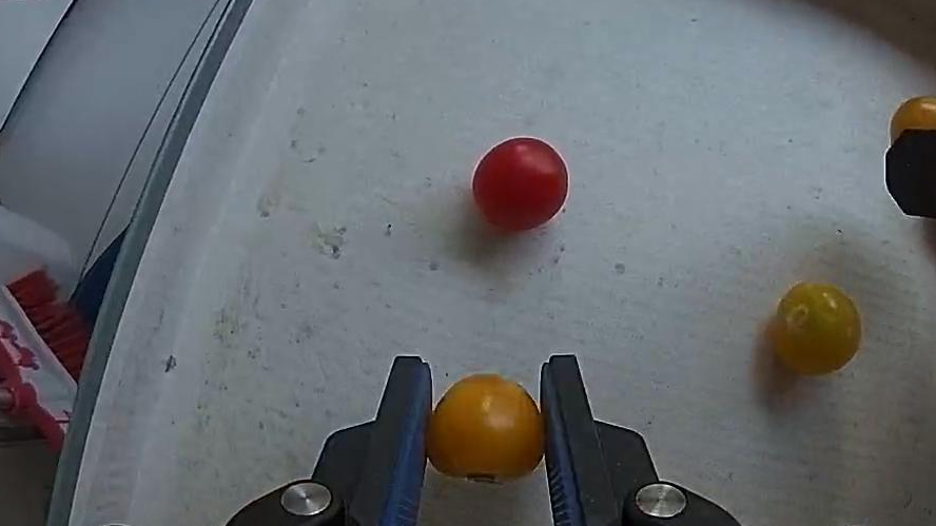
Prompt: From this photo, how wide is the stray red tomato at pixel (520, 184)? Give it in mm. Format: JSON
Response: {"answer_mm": 20}

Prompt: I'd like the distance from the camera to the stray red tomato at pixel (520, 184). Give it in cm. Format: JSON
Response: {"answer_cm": 13.5}

